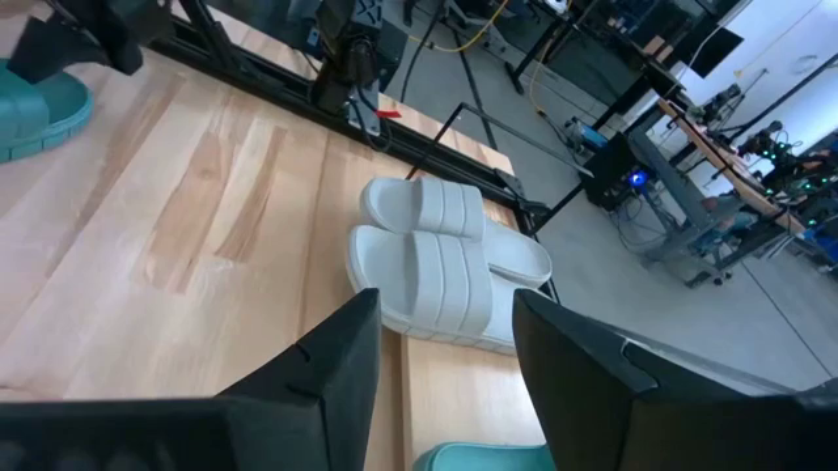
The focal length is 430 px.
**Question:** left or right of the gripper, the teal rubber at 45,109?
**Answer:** I'd say left.

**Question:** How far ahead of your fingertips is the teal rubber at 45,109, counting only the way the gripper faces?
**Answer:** Estimated 265 mm.

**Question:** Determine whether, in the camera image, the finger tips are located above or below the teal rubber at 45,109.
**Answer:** The finger tips appear below the teal rubber at 45,109 in the camera image.

